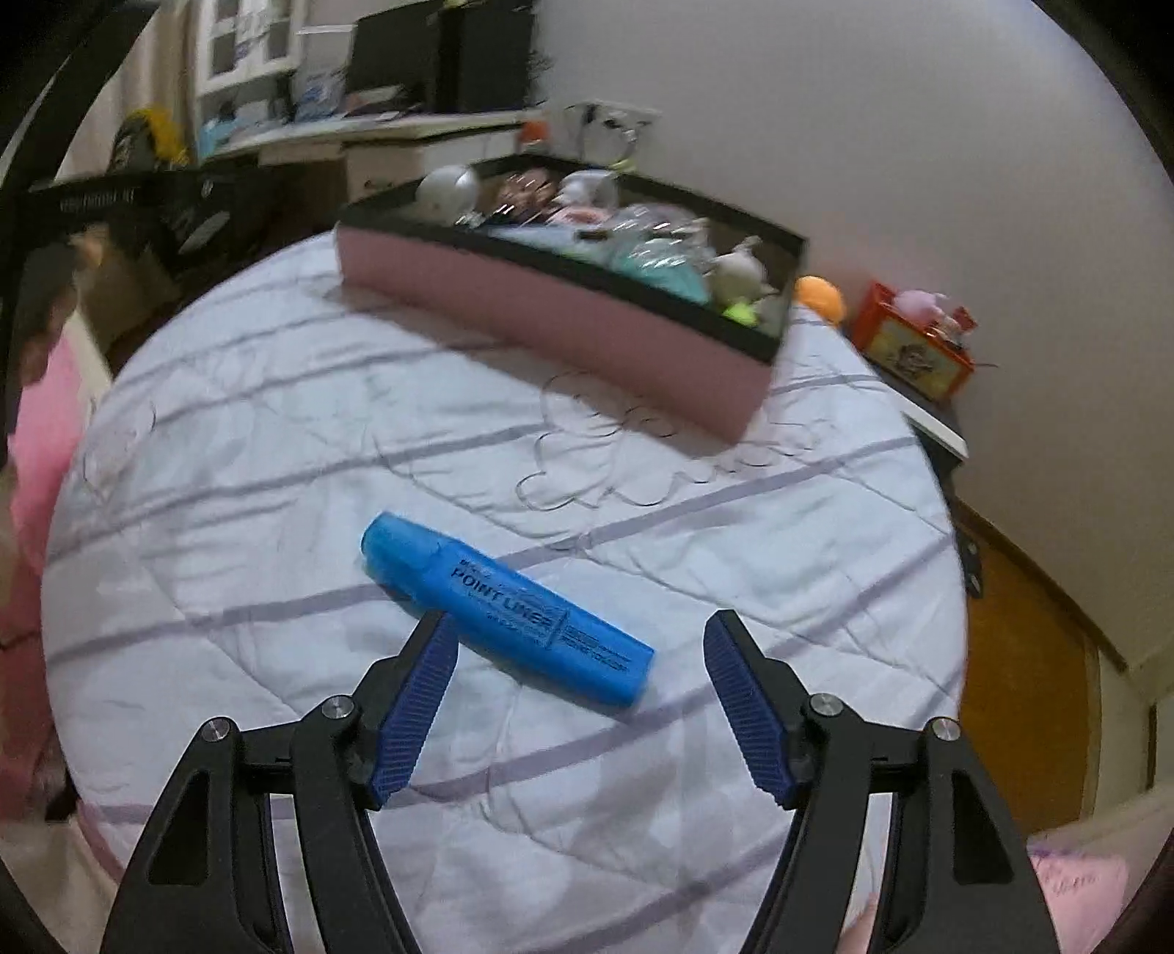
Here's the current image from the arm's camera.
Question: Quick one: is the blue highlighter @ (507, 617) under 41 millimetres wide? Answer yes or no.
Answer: Yes

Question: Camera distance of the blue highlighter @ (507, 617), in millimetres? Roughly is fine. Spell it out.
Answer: One hundred twenty-eight millimetres

